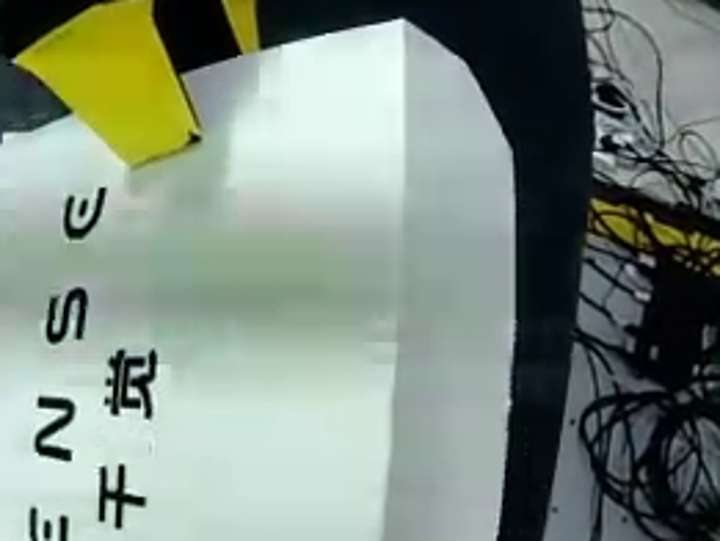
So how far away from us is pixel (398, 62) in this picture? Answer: 4.5 in
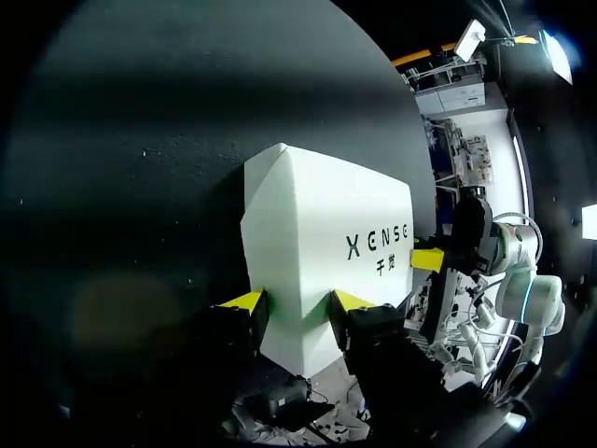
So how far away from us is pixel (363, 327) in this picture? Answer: 2.7 in
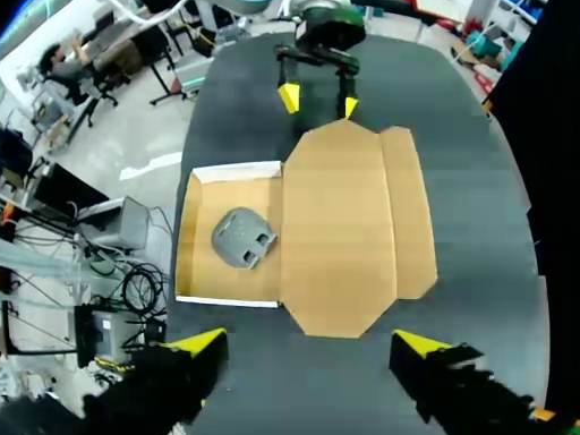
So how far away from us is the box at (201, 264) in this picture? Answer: 13.3 in
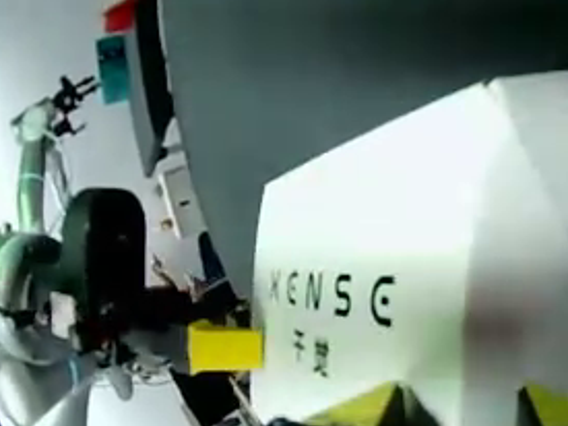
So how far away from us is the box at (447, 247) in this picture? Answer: 3.8 in
